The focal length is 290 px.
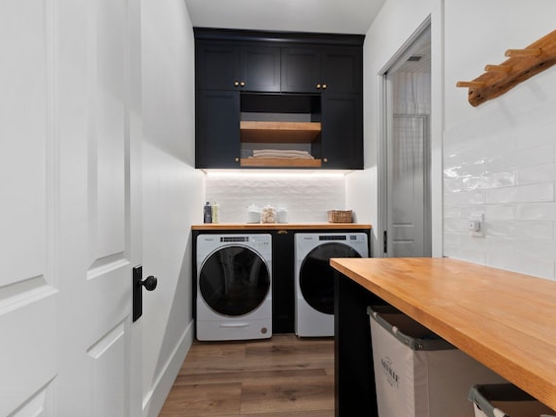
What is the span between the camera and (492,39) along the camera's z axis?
1323 mm

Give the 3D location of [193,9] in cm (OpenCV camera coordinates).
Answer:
(-73, -171, 246)

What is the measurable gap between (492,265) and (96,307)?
153cm

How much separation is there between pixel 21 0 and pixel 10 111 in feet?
0.61

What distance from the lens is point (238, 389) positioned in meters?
1.82

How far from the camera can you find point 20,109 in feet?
1.46

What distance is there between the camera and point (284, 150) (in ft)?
10.2

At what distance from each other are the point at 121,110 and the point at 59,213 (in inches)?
15.8

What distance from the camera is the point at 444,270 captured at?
47.9 inches

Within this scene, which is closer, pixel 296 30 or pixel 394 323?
pixel 394 323

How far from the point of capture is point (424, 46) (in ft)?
7.25

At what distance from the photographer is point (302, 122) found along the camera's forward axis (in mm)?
2984

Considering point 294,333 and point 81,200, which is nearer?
point 81,200

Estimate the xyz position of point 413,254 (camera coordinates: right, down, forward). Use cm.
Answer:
(125, 43, 268)

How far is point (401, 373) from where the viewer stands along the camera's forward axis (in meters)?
1.01

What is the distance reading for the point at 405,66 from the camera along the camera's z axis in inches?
103

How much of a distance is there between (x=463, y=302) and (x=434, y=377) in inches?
13.7

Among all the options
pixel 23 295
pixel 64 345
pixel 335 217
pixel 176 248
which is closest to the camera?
pixel 23 295

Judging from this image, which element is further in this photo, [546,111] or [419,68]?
[419,68]

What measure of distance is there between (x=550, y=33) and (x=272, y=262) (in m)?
2.18

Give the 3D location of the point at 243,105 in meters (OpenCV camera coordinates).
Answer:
(-0.36, -1.09, 3.06)

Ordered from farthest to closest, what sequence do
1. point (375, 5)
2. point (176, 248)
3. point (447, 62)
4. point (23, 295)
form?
point (375, 5) → point (176, 248) → point (447, 62) → point (23, 295)

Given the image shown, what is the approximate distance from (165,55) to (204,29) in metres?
1.21
